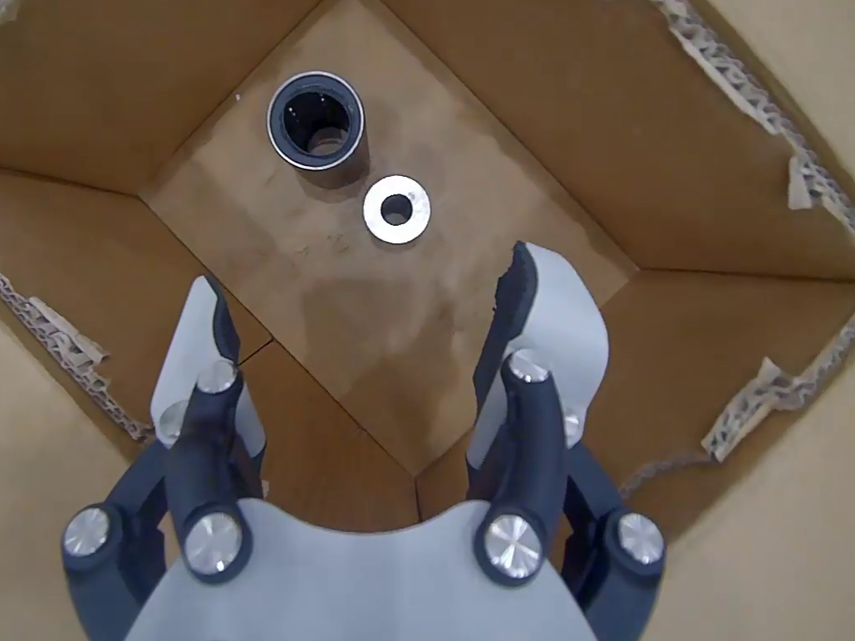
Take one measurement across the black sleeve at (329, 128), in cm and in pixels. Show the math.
Real size ≈ 5.1 cm
Edge pixels: (268, 135), (366, 125)
Apparent size = √((366 − 268)² + (135 − 125)²) = 99 px
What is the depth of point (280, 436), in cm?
19.4
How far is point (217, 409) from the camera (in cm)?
7.7
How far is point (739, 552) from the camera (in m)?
0.120
